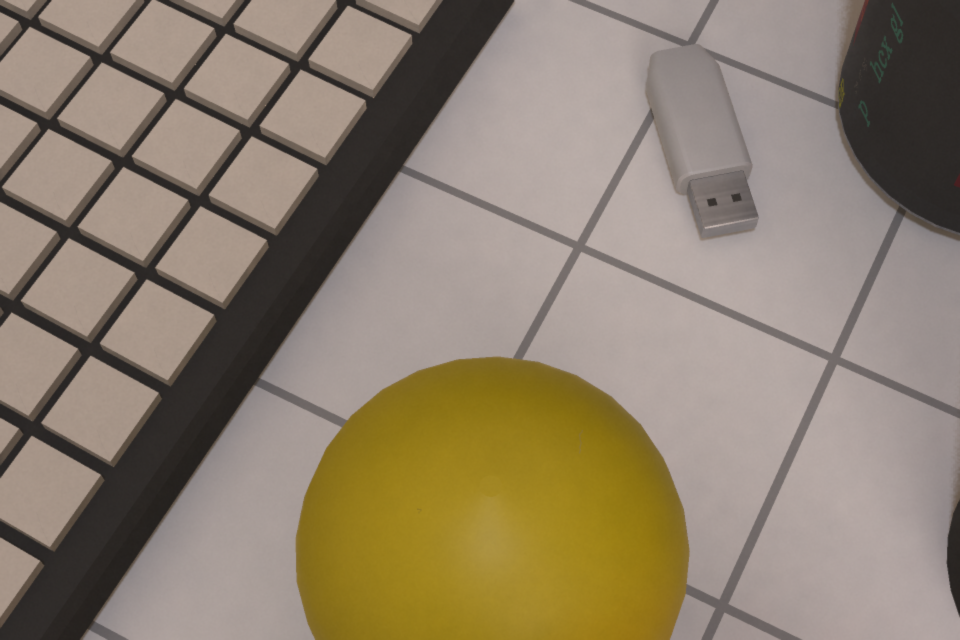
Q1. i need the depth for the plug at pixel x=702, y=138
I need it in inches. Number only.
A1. 13.0

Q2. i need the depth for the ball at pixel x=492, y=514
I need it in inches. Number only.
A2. 9.2

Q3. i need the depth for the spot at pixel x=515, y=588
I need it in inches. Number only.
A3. 9.2

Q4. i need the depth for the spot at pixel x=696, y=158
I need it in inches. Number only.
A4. 12.9

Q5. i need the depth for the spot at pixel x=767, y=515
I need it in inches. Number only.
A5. 11.9

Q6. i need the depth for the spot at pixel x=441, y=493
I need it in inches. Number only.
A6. 9.3

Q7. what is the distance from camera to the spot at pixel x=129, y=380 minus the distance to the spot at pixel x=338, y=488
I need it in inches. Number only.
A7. 2.0

